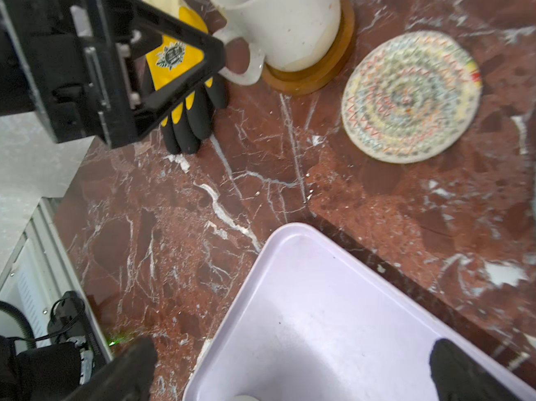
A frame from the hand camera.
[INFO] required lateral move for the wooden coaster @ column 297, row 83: right
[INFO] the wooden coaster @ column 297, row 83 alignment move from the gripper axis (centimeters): right 1.2 / up 5.4
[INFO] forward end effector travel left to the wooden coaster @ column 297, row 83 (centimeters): 23.2
